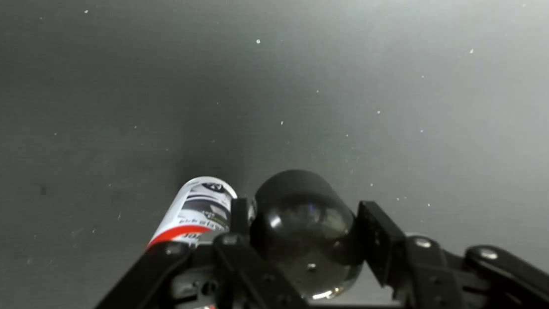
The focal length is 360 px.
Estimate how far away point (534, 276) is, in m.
0.10
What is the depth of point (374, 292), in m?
0.32
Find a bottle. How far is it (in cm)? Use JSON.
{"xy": [195, 211], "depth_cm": 23.2}
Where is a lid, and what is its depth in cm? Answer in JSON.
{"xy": [302, 224], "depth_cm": 15.0}
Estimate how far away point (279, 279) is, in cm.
9.5
